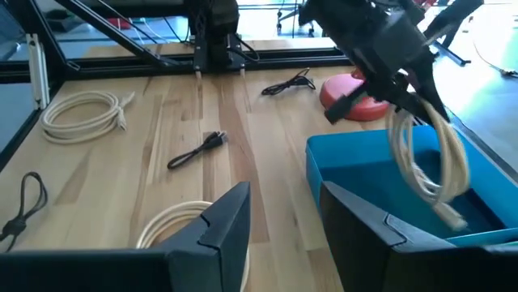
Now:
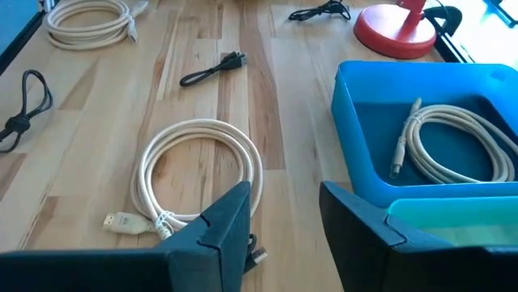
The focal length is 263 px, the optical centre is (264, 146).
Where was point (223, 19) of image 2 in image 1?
[203, 100]
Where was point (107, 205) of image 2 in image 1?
out of view
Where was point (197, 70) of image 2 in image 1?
[182, 153]
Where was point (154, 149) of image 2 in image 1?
[147, 237]
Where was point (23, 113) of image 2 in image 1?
[20, 216]
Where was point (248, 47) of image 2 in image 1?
[227, 125]
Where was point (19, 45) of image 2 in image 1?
[16, 143]
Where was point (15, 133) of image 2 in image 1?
[11, 236]
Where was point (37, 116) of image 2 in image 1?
[33, 215]
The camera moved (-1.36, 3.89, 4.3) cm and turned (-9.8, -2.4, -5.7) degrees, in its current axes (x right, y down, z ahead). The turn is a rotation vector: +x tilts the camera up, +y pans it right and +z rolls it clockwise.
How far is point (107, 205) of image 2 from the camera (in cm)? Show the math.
Same point in image 1: out of view, so can't triangulate
Depth by eye ≈ 28.3 cm
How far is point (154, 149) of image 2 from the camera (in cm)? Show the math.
Same point in image 1: (147, 237)
Lens distortion: small
Without the rotation = (147, 237) rotated by (9.8, 2.4, 5.7) degrees = (158, 177)
Parallax in y = 177 - 149 = 28 px
Pixels from centre = 177 - 146 = 31 px
Depth = (focal length · move down - pixels from centre · move ahead) / parallax = (263 · 3.89 - 31 · 4.3) / 28 = (1023.07 - 133.3) / 28 = 889.77 / 28 = 31.8 cm
